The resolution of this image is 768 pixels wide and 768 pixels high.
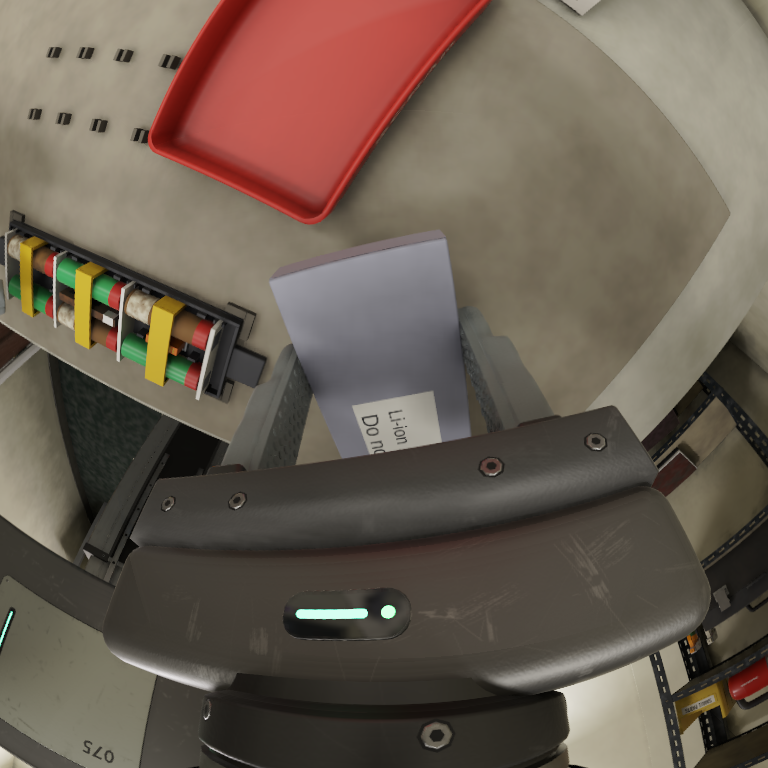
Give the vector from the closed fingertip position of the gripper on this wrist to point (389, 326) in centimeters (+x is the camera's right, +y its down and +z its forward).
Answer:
(0.3, -0.4, -2.0)

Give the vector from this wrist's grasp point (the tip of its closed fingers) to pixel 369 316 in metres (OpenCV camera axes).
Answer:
(-0.004, -0.008, -0.023)

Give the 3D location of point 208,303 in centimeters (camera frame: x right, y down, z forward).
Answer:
(-11.3, -5.2, 20.2)

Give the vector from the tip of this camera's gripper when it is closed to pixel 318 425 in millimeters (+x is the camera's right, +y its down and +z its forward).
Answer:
(-49, 49, 109)

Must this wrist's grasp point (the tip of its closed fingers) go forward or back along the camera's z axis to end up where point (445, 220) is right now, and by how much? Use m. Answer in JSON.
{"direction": "forward", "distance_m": 0.024}

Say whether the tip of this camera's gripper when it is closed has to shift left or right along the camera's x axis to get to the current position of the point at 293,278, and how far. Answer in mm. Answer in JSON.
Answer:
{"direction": "left", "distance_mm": 32}

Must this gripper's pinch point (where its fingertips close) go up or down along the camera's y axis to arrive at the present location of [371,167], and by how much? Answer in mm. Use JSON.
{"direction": "up", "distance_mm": 96}

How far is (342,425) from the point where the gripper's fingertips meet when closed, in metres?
0.042

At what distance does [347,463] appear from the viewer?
6.8cm

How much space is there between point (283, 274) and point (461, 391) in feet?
0.288

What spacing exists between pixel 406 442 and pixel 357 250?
0.091 meters

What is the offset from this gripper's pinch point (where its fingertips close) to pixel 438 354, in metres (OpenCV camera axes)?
(0.023, 0.006, -0.013)

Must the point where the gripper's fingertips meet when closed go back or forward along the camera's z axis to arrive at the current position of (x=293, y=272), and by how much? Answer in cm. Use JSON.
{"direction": "back", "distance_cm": 3.1}

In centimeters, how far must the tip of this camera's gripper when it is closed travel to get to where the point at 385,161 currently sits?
9.9

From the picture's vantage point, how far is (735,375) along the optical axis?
0.930 m

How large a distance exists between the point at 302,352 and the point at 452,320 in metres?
0.060

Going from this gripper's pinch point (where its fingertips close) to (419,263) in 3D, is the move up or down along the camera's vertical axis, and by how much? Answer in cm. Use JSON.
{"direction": "up", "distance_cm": 2.5}

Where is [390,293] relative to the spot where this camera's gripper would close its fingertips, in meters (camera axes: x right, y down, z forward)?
(0.003, -0.015, -0.028)

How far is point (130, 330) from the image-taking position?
0.663ft

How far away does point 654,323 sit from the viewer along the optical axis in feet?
0.677
